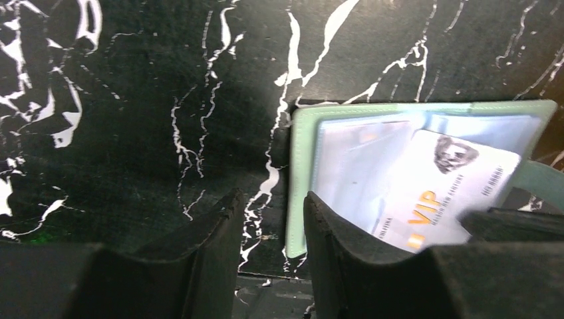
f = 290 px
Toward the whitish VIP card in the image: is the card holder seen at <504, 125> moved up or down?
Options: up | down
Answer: down
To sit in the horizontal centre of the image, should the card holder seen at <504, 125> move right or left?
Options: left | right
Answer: left
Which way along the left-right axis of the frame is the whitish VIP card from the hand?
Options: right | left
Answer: right
